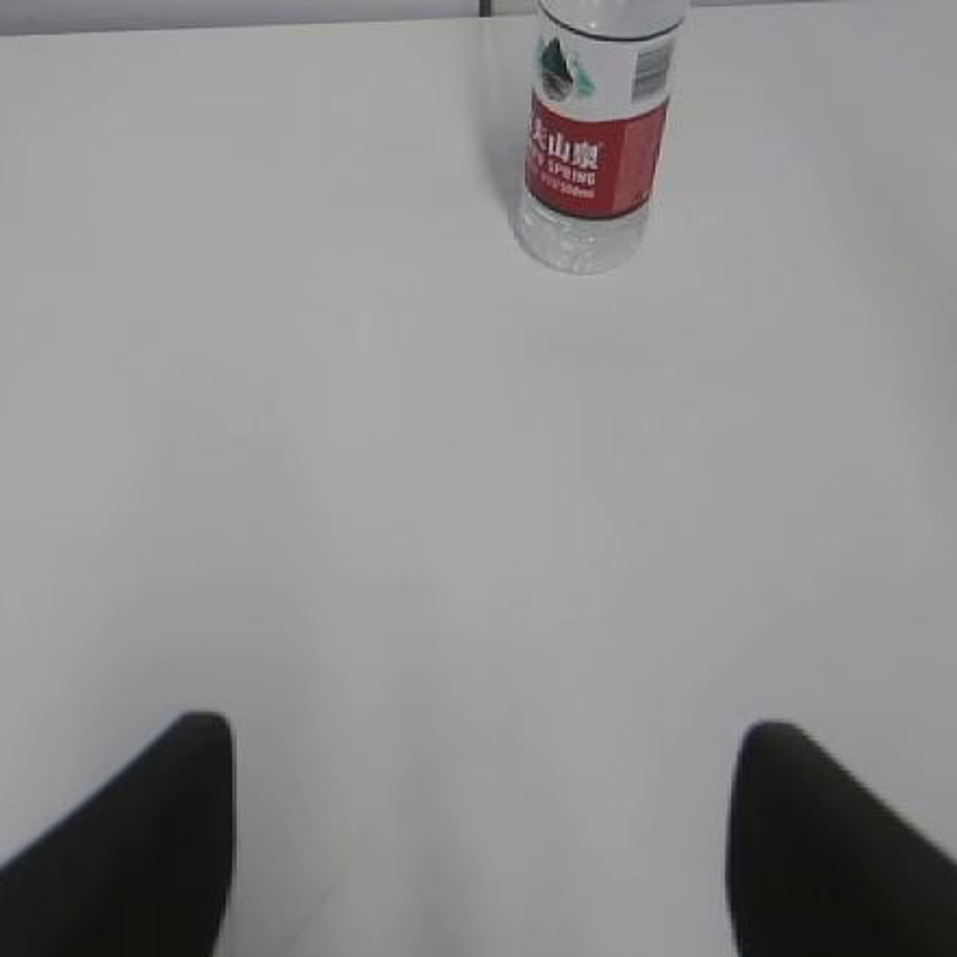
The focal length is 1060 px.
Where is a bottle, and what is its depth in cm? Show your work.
Pixel: (600, 85)
Opposite edges: (531, 126), (660, 140)
Size in the image = √((660 - 531)² + (140 - 126)²) = 130 px
Real size ≈ 5.7 cm
Distance = focal length · real size / size in the image = 1060 · 5.7 / 130 = 46.5 cm
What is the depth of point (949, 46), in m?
0.65
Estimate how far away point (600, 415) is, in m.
0.46
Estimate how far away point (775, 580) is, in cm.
40.2
